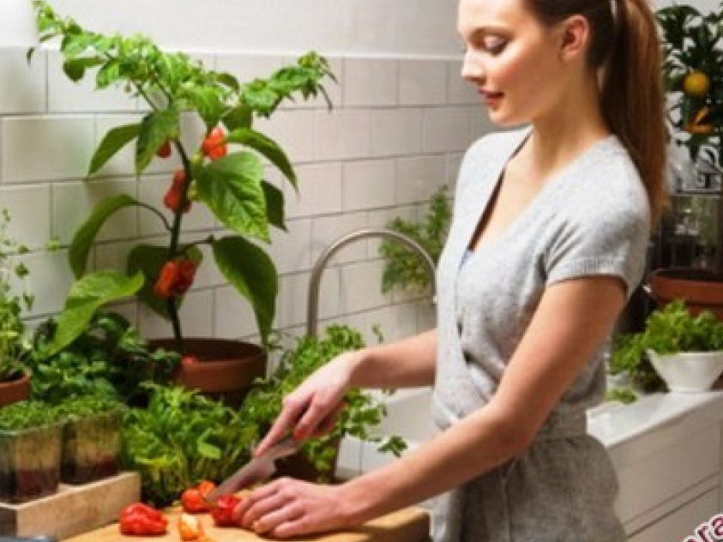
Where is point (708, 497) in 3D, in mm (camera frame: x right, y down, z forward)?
(715, 468, 3214)

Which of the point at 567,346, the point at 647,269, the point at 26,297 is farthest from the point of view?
the point at 647,269

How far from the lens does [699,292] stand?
3448 mm

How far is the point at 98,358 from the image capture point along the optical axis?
2.35m

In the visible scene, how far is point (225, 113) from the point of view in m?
2.50

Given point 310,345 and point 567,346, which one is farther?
point 310,345

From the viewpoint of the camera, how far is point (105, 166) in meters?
2.53

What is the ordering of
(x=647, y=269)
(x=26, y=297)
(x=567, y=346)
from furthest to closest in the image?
(x=647, y=269), (x=26, y=297), (x=567, y=346)

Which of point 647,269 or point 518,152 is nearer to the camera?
point 518,152

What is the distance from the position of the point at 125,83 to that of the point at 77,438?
69cm

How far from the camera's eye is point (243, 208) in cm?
234

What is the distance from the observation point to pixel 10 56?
232cm

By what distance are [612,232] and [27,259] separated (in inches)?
37.2

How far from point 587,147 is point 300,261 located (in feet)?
3.44

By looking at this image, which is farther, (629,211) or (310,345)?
(310,345)

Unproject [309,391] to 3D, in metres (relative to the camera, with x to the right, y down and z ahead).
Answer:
(-0.07, 0.17, 2.17)

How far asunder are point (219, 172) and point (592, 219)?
667 millimetres

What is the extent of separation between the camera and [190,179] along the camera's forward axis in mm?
2436

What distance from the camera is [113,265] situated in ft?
8.40

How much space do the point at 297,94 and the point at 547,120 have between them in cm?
97

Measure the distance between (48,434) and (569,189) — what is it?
76 cm

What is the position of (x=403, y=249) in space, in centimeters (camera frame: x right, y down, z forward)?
(9, -4, 329)

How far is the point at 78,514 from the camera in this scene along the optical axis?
212cm
